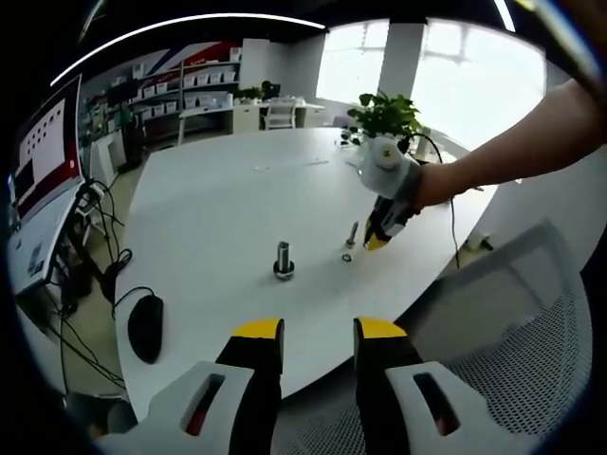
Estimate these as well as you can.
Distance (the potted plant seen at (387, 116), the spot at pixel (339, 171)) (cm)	51.5
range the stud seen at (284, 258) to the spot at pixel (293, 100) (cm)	335.1
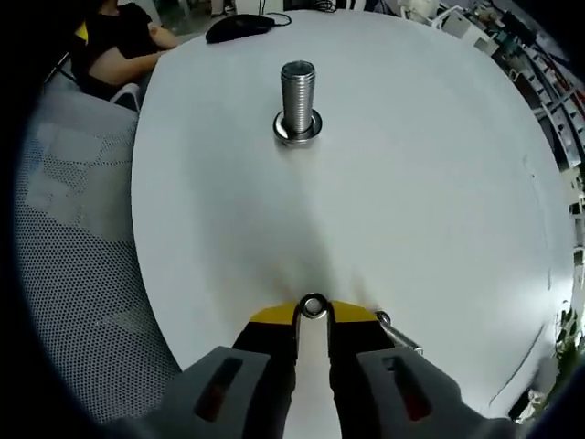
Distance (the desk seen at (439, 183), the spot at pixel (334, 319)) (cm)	14.9
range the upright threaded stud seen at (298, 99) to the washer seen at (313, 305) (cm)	13.3
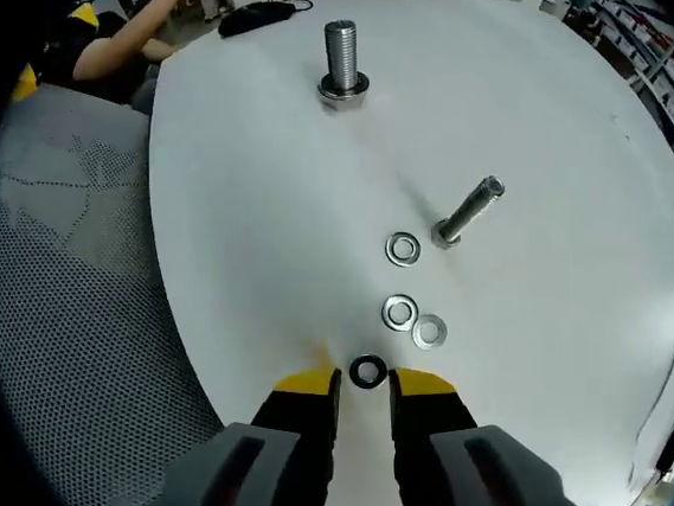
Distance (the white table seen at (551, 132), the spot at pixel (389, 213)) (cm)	19.5
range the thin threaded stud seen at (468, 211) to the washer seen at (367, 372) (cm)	9.6
